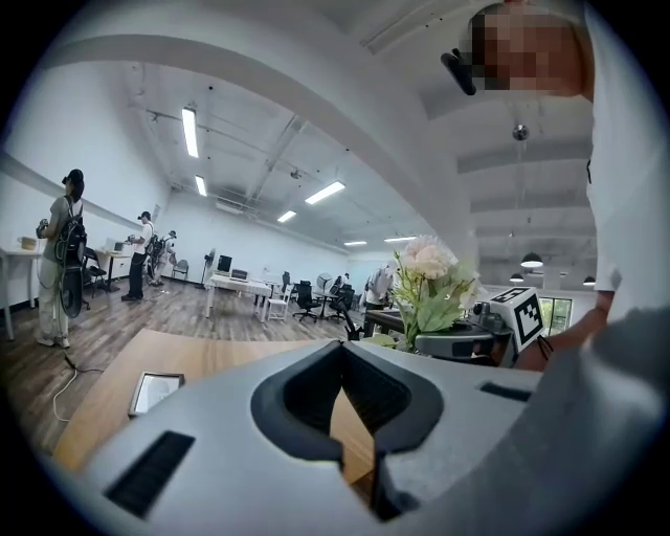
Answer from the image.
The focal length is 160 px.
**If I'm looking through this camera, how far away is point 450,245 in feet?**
8.6 feet

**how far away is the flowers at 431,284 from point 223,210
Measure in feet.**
20.9 feet

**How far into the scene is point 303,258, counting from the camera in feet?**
20.5 feet

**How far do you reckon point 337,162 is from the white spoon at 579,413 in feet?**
not visible

